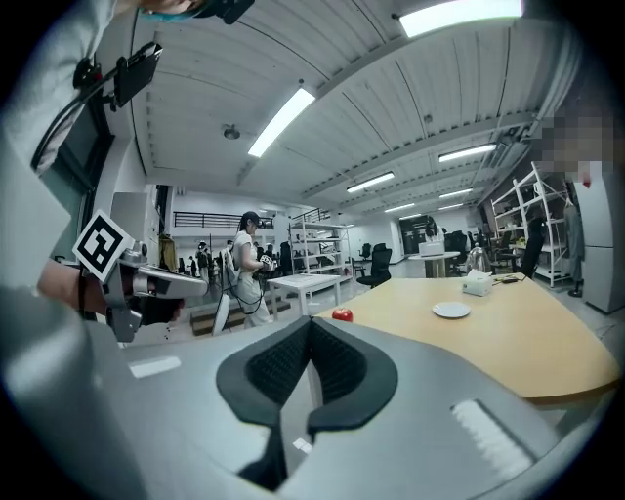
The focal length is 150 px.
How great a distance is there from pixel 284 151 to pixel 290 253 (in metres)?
2.572

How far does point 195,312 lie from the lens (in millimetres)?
2161

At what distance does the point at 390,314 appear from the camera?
55.0 cm

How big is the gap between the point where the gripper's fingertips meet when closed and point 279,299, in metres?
3.320

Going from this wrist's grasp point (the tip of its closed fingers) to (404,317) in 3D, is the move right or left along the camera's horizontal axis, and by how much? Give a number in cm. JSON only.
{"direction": "right", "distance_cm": 37.1}

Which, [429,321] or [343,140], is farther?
[343,140]

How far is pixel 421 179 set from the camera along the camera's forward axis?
353.1cm

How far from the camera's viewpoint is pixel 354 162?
112.81 inches

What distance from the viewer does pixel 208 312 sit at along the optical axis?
219.6 centimetres

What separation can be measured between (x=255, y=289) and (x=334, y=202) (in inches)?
180.96

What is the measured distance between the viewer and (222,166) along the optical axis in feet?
7.993

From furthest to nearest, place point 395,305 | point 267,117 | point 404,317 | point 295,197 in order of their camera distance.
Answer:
point 295,197, point 267,117, point 395,305, point 404,317

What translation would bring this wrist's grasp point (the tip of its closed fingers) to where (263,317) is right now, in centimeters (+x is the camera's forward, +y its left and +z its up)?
(126.6, 48.9, -66.3)

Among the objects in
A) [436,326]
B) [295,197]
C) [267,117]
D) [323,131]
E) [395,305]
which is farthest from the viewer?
[295,197]

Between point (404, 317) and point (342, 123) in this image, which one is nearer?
point (404, 317)

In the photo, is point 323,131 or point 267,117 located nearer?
point 267,117

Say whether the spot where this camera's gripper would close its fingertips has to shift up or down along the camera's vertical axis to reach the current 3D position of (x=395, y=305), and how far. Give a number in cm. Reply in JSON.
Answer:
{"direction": "down", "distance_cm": 22.9}

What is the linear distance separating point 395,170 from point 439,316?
153.78 inches

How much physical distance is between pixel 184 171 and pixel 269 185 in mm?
1964

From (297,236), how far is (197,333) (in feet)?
10.142

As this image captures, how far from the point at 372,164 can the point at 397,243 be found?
11.763ft

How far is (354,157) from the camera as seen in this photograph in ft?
8.800

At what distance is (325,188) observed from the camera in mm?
3682

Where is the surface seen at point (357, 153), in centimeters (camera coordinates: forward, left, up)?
(255.6, -89.4, 183.2)

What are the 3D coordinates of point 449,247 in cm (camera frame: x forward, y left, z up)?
(304.5, -358.5, -1.2)

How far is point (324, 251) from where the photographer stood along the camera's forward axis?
14.480ft

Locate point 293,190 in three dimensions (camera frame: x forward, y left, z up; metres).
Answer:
(4.021, 0.534, 1.594)
